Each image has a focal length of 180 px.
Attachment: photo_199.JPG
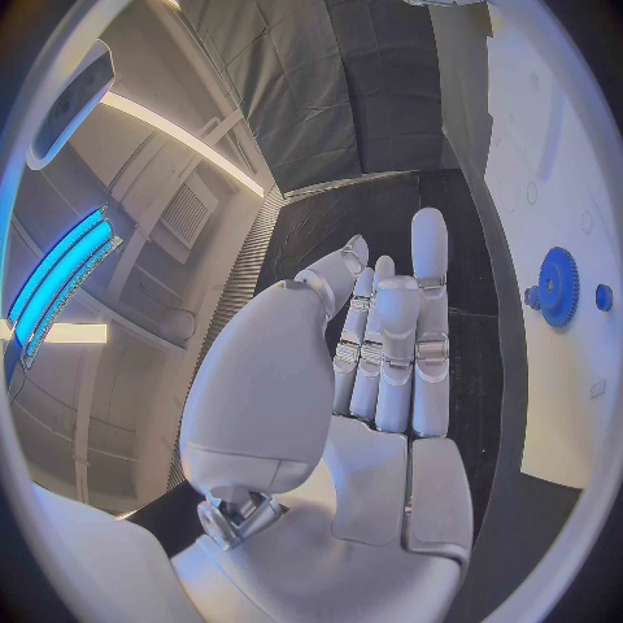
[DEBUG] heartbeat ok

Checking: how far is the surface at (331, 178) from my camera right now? 43.7 inches.
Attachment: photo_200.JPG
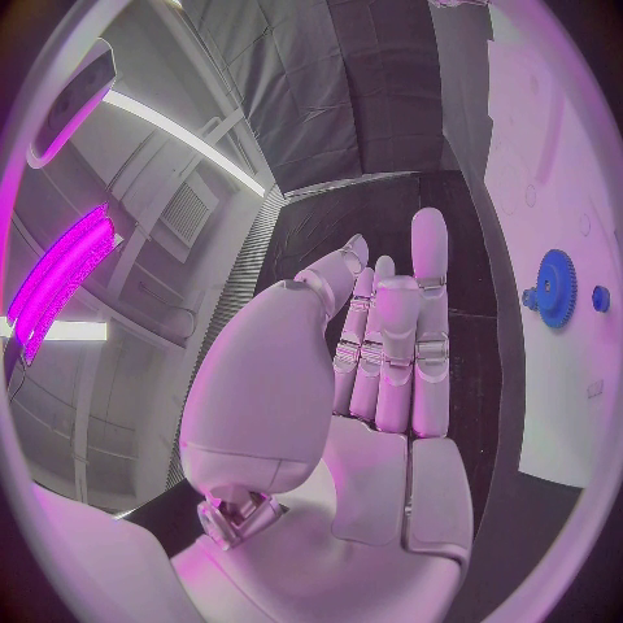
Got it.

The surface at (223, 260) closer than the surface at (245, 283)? No.
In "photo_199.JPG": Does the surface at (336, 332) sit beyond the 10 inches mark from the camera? Yes.
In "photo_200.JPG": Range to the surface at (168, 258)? 52.4 inches.
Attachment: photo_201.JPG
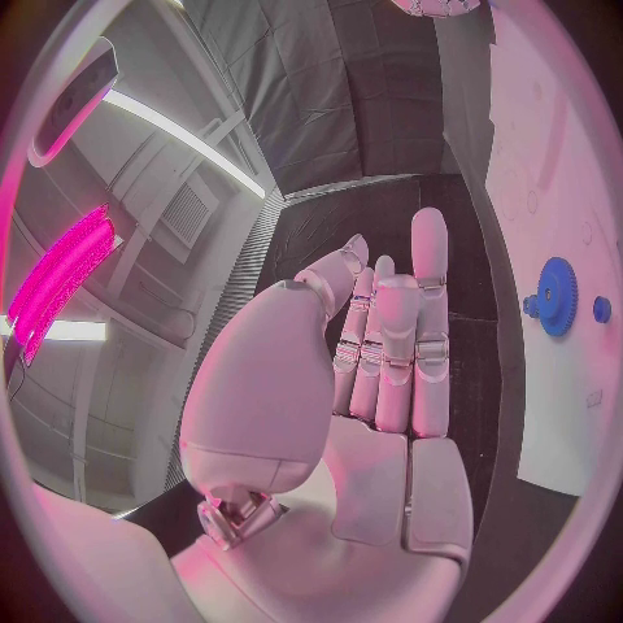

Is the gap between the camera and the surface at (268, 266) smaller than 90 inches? Yes.
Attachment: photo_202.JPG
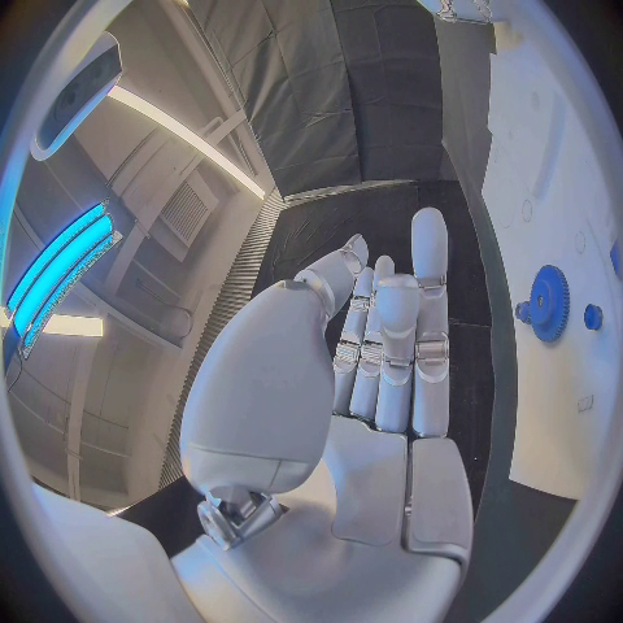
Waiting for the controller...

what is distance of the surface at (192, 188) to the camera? 54.2 inches.
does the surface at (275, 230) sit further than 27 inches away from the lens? Yes.
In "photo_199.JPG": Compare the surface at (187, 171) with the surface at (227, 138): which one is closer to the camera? The surface at (187, 171).
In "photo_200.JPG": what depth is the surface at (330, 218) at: 40.6 inches.
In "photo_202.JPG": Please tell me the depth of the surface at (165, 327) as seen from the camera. 49.4 inches.
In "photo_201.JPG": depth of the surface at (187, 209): 54.3 inches.
